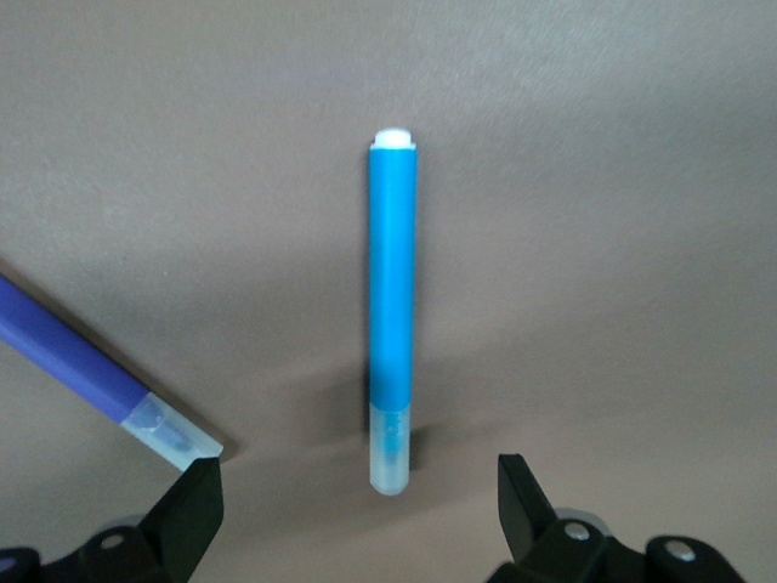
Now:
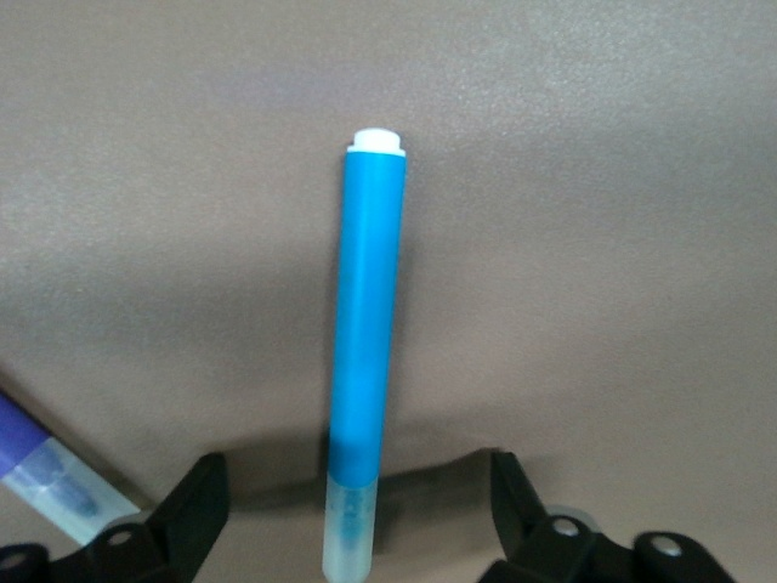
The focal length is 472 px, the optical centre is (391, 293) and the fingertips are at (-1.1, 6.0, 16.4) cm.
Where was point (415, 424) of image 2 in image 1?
[437, 361]
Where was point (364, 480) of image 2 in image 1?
[400, 405]
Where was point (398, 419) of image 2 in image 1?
[424, 357]
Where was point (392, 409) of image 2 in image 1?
[418, 350]
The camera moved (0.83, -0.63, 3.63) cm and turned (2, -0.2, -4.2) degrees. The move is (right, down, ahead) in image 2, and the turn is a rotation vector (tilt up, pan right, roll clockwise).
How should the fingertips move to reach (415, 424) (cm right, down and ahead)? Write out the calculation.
Match in image 1: (437, 361)
Lens distortion: small
Corrected for the turn = (437, 361) rotated by (-2, 0.2, 4.2) degrees = (433, 381)
Shift in y = 381 - 424 = -43 px
Pixels from centre = 381 - 293 = 88 px
Depth = (focal length * move down - pixels from centre * move ahead) / shift = (472 * (-0.63) - 88 * 3.63) / (-43) = (-297.36 - 319.44) / (-43) = -616.8 / (-43) = 14.3 cm
Right of the camera = (x - centre x) * depth / focal length = (415 - 391) * 14.3 / 472 = 0.7 cm
Down from the camera = (y - centre y) * depth / focal length = (424 - 293) * 14.3 / 472 = 4.0 cm
From the fingertips = (right, down, depth) - fingertips = (0.7, 4.0, 14.3) - (-1.1, 6.0, 16.4) = (1.8, -2.0, -2.1) cm
Between the fingers? no
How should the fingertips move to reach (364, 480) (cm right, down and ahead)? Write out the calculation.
Match in image 1: (400, 405)
Lens distortion: small
Corrected for the turn = (400, 405) rotated by (-2, 0.2, 4.2) degrees = (393, 423)
Shift in y = 423 - 480 = -57 px
Pixels from centre = 423 - 293 = 130 px
Depth = (focal length * move down - pixels from centre * move ahead) / shift = (472 * (-0.63) - 130 * 3.63) / (-57) = (-297.36 - 471.9) / (-57) = -769.26 / (-57) = 13.5 cm
Right of the camera = (x - centre x) * depth / focal length = (364 - 391) * 13.5 / 472 = -0.8 cm
Down from the camera = (y - centre y) * depth / focal length = (480 - 293) * 13.5 / 472 = 5.3 cm
From the fingertips = (right, down, depth) - fingertips = (-0.8, 5.3, 13.5) - (-1.1, 6.0, 16.4) = (0.3, -0.7, -2.9) cm
Between the fingers? maybe
